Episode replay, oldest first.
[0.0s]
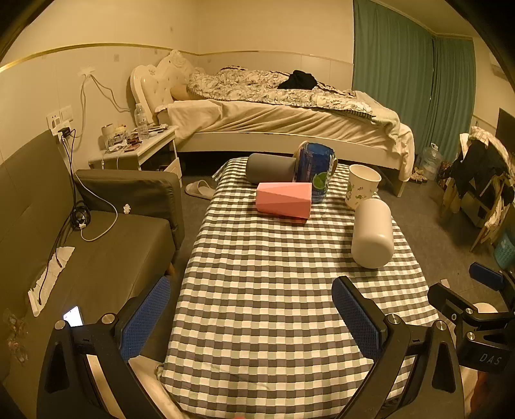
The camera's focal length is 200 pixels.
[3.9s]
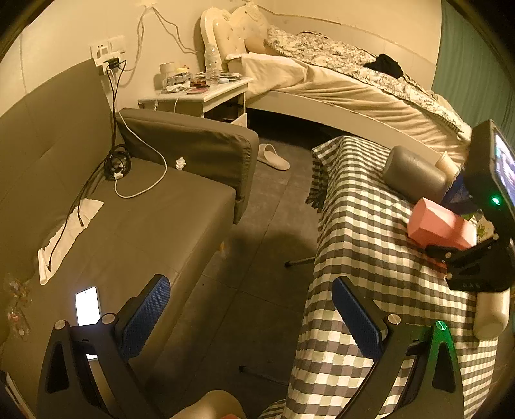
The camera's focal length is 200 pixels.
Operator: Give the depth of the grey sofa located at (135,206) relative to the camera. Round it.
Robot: The camera is separated from the grey sofa located at (135,206) by 49 centimeters.
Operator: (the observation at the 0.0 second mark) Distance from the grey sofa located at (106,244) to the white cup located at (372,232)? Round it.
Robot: A string stretched from the white cup located at (372,232) to the grey sofa located at (106,244) would measure 76 centimeters.
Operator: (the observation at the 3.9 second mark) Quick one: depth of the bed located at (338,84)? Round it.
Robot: The distance from the camera to the bed located at (338,84) comes out to 82 centimeters.
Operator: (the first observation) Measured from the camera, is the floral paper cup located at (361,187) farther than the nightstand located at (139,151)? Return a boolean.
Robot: false
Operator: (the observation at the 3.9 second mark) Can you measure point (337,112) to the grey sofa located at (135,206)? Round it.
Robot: The distance from point (337,112) to the grey sofa located at (135,206) is 108 centimeters.
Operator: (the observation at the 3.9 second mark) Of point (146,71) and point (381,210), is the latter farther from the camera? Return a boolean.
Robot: false
